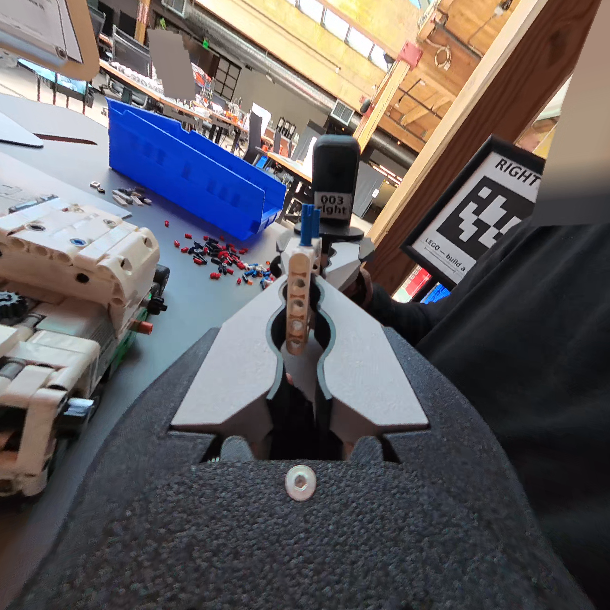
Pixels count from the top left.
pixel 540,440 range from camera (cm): 21
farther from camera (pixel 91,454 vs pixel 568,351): pixel 568,351
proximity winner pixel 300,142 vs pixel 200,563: pixel 200,563
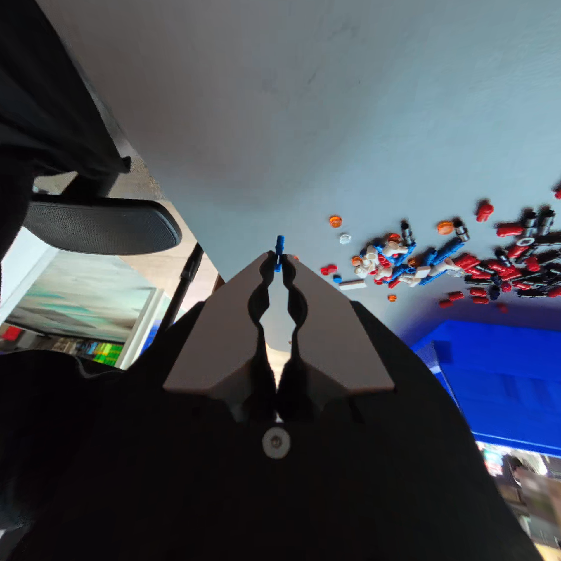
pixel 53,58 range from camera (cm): 20
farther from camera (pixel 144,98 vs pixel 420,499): pixel 144,98
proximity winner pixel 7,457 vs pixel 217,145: pixel 217,145
